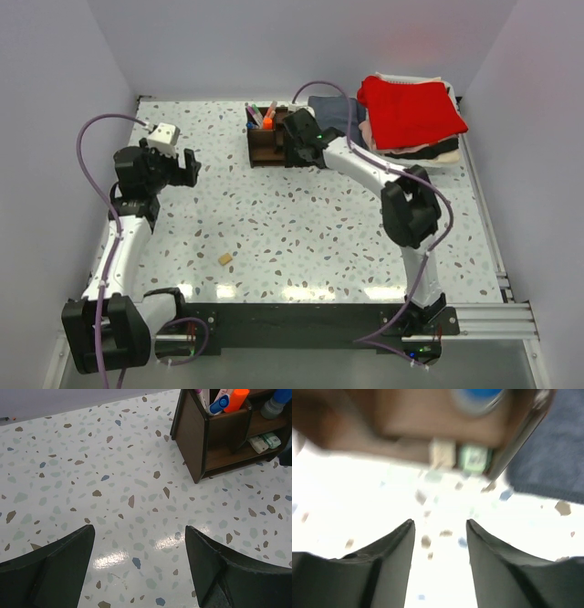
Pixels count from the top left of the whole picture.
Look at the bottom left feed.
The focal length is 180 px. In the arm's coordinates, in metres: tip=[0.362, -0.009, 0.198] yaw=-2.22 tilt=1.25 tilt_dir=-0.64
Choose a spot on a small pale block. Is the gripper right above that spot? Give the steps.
Small pale block: pixel (258, 444)
Spot straight below the gripper: (145, 554)
Gap right in the image ≈ 0.220 m
Gap up in the image ≈ 0.198 m
Image right, in the arm's axes = (cos(yaw), sin(yaw)) = (cos(-2.22), sin(-2.22)) = (-0.605, -0.797)
Image up, in the arm's axes = (-sin(yaw), cos(yaw)) = (0.797, -0.605)
Move = gap right · image right + gap up · image up = 0.220 · (-0.605, -0.797) + 0.198 · (0.797, -0.605) = (0.025, -0.295) m
Goal = tip + move = (0.362, -0.009) + (0.025, -0.295) = (0.387, -0.304) m
Length of the move = √(0.025² + (-0.295)²) = 0.296 m
Lined up (within 0.02 m)? 0.296 ≥ 0.02, so no
